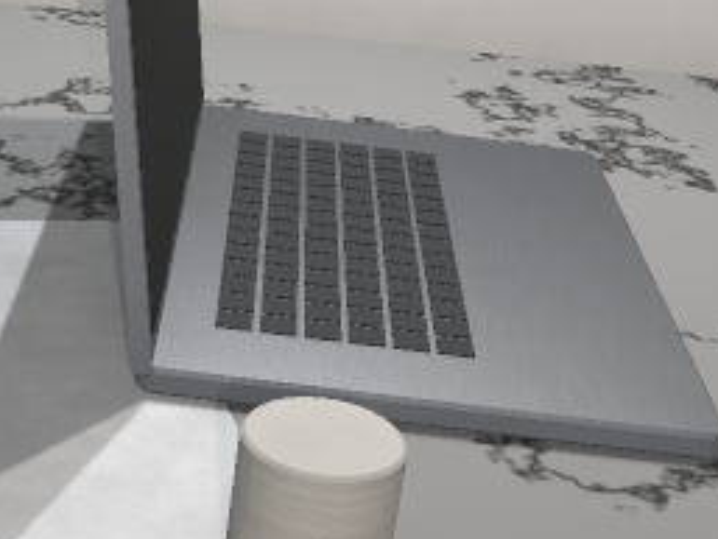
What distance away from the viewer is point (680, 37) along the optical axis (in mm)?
1257

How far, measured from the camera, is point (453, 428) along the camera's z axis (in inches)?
27.40

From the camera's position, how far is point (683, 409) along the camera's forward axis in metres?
0.717

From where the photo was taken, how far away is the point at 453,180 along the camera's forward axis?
0.941 m

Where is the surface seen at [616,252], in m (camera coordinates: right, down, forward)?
(0.129, -0.009, 0.873)

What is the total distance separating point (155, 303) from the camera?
2.285 ft

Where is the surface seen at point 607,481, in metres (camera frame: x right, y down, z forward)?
(0.096, 0.082, 0.676)

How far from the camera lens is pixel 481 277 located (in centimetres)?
81.7

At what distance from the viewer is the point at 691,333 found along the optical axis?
823 millimetres

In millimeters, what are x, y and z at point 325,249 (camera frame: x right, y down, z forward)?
(-16, -9, 819)

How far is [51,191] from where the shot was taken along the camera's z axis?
87.6 cm

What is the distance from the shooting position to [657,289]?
0.837 metres
